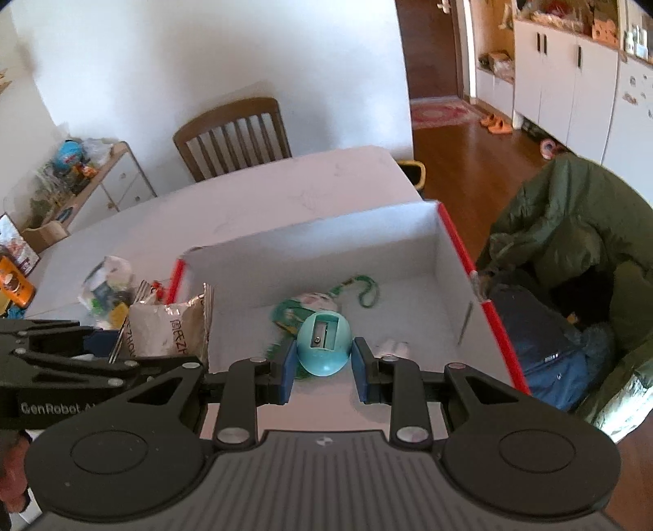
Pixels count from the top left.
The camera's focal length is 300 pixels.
| greater camera distance (the point at (538, 340), the point at (138, 155)) | point at (138, 155) |
| distance from camera to the point at (171, 267) (cm) | 47 |
| distant one of the point at (466, 64), the teal sharpener at (324, 343) | point at (466, 64) |
| closest to lens, the point at (185, 265) or the point at (80, 246) | point at (185, 265) |
| the point at (375, 244) camera distance (cm) | 31 |
